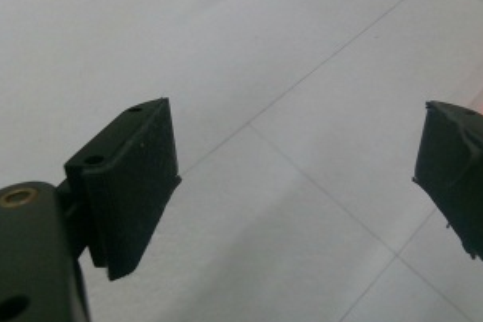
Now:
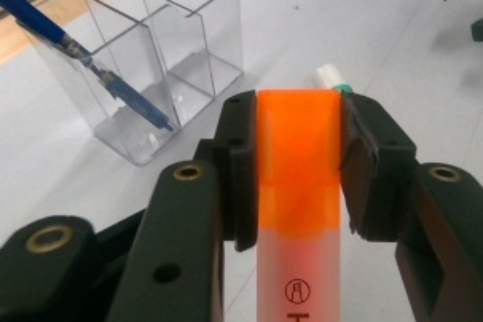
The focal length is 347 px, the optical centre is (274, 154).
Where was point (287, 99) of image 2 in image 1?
moved
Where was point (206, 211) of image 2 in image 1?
on the gripper
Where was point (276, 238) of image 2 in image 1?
moved
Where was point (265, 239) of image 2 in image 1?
moved
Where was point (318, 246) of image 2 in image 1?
moved
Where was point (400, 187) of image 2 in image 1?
on the gripper
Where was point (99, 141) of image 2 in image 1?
out of view
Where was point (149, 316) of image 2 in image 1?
on the gripper
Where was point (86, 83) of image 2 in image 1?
out of view
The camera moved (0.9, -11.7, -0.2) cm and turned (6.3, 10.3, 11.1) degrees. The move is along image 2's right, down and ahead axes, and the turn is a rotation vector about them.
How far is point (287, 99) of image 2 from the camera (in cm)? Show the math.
Same point in image 1: it moved, so can't triangulate
Depth ~ 9.0 cm
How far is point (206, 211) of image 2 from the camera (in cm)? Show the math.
Same point in image 1: it moves with the camera, so can't triangulate
Depth ~ 6.4 cm
